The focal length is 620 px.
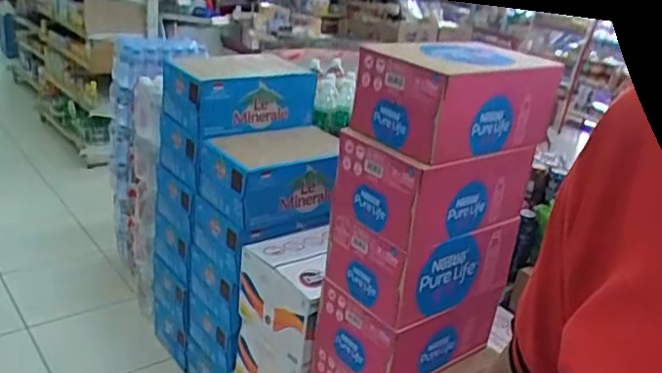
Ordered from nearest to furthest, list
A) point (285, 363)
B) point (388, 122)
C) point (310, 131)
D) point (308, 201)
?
point (388, 122)
point (285, 363)
point (308, 201)
point (310, 131)

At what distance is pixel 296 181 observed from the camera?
1.793m

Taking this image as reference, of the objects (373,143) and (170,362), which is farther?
(170,362)

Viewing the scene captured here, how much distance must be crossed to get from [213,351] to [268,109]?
2.631ft

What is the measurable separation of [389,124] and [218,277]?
790mm

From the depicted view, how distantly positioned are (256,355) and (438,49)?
96.9cm

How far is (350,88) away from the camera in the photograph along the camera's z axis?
260.7 centimetres

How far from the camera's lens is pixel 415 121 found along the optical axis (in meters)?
1.204

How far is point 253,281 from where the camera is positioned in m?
1.709

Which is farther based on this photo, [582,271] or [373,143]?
[373,143]

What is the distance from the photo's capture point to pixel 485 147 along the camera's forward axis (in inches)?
51.42

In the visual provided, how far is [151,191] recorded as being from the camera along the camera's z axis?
2.321 m

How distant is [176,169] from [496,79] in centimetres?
123.8

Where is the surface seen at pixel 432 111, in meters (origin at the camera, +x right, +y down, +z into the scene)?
(0.190, -0.140, 1.165)

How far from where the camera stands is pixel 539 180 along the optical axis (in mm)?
2183

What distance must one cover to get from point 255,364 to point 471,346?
606 mm

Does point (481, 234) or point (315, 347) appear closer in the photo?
point (481, 234)

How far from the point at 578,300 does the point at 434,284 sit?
102.9 centimetres

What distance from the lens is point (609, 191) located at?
0.309 metres

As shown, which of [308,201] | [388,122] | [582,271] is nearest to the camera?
[582,271]

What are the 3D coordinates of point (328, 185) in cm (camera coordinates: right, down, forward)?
(-0.7, -0.4, 188.3)

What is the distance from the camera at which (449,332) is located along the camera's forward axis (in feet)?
4.748

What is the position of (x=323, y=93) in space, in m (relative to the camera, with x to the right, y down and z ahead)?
(-0.028, -0.354, 2.356)
